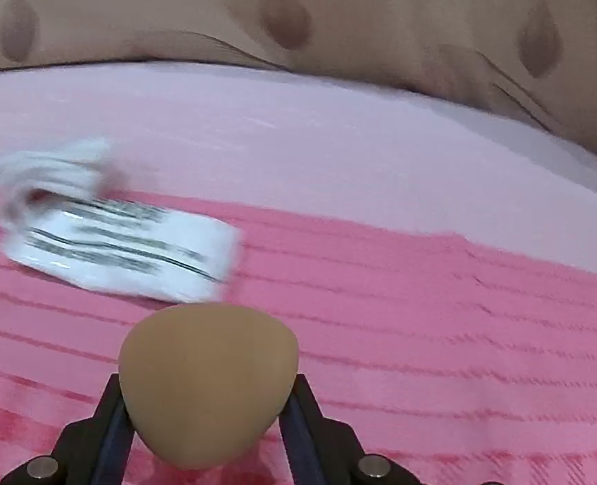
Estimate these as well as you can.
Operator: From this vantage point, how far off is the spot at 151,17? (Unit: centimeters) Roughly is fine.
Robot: 35 cm
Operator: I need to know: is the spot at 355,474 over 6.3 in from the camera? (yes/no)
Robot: no
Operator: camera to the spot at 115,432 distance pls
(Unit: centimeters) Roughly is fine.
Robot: 8 cm
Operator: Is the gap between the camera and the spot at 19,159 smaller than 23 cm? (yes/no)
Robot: yes
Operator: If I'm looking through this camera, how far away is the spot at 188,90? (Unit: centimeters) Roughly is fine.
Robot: 33 cm
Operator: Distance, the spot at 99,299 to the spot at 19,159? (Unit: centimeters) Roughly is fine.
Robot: 8 cm
